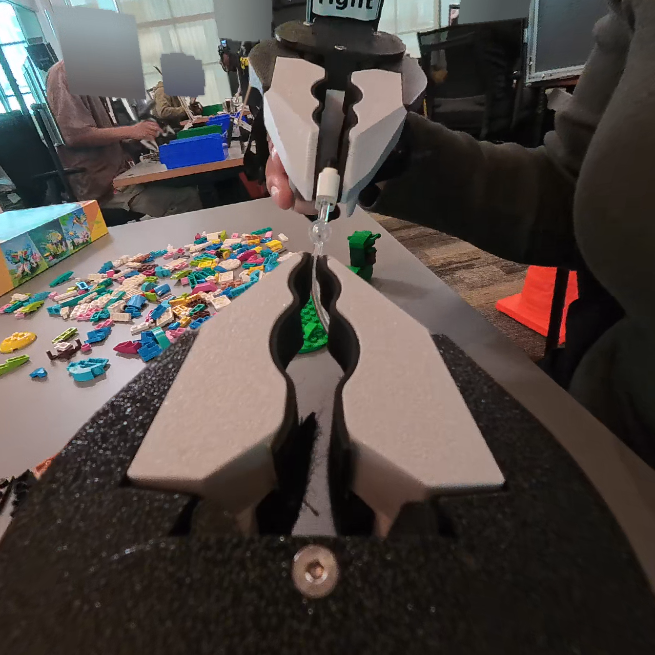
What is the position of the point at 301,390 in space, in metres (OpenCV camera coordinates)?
(-0.018, 0.040, 0.268)

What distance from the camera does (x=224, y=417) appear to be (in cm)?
7.5

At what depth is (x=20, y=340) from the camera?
0.37m

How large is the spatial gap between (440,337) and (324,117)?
0.559 feet

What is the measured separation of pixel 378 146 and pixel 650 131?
0.13m

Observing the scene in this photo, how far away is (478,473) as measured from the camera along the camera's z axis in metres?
0.07

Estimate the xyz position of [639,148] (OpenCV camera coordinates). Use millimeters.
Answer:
(144, -84, 182)

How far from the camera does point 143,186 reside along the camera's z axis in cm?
180.4

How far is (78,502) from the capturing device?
61 mm

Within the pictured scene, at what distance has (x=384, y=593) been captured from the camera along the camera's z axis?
0.05 m

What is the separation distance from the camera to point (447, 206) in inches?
11.72

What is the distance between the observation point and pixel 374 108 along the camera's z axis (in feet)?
0.53

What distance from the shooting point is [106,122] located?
1818 mm

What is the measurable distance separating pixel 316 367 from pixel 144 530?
9.02 inches

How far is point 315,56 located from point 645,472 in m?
0.26

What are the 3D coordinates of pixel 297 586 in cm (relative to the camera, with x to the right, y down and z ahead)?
(-0.4, 3.2, 5.2)

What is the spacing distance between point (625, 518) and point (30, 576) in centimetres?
21.0
